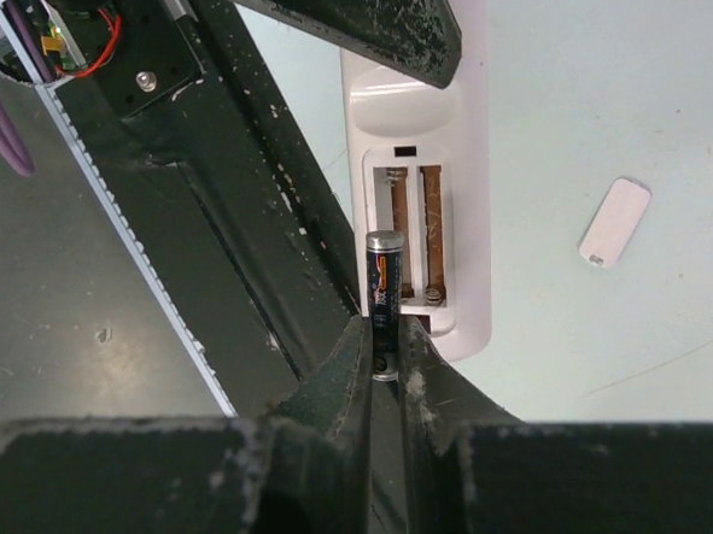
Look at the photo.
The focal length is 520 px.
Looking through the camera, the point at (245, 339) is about 40.2 centimeters away.
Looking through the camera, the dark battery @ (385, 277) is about 13.2 centimeters away.
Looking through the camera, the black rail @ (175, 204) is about 39.4 centimeters away.
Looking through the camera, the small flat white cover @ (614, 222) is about 34.9 centimeters away.
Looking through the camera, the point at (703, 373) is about 35.6 centimeters away.
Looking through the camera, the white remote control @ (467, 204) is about 15.3 centimeters away.
